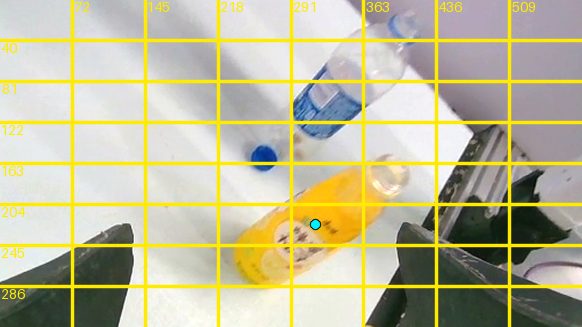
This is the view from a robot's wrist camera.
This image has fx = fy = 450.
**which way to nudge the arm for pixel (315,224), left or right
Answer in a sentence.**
Relative to my fingers, pixel (315,224) is on my right.

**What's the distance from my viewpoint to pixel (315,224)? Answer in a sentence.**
From where the picture was taken, pixel (315,224) is about 36.0 cm away.

